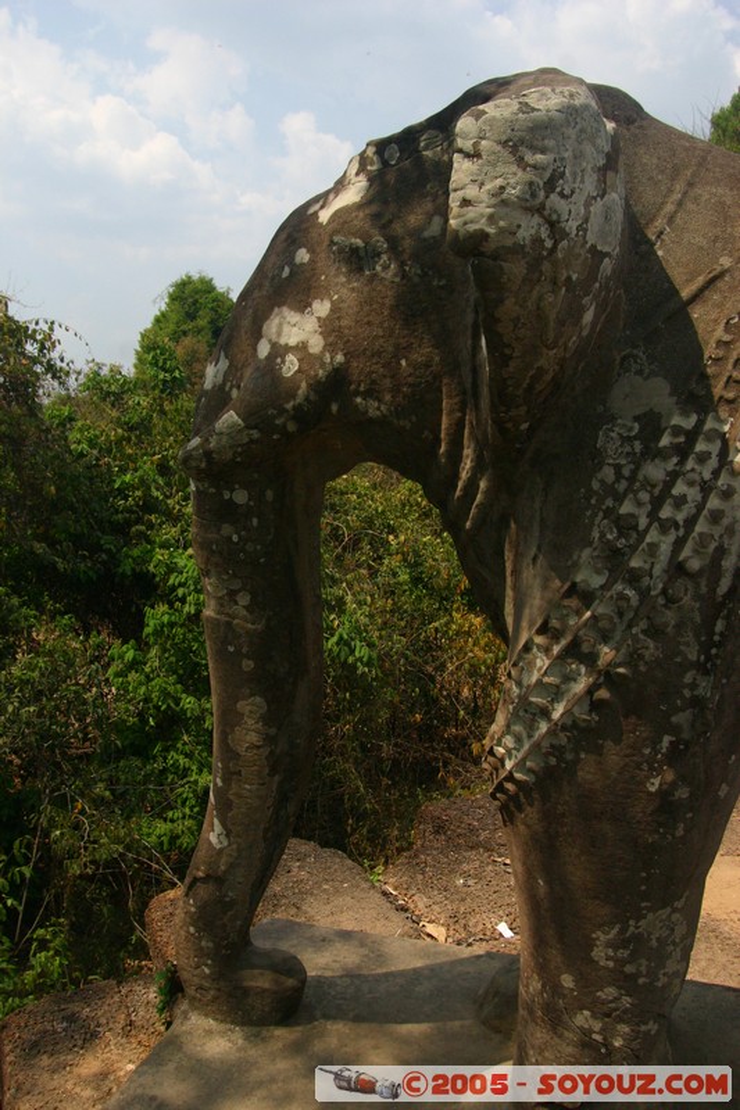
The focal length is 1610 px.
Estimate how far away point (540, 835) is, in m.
3.146
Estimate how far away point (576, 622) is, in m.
3.052
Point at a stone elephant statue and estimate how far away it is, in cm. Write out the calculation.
Position in the image: (546, 500)
Endpoints: (511, 77), (518, 1062)
Size in pixels = √((518 - 511)² + (1062 - 77)²) = 985 px
Actual size ≈ 190.0 cm
Depth = focal length · actual size / size in pixels = 1610 · 190.0 / 985 = 310.6 cm
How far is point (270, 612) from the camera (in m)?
3.530
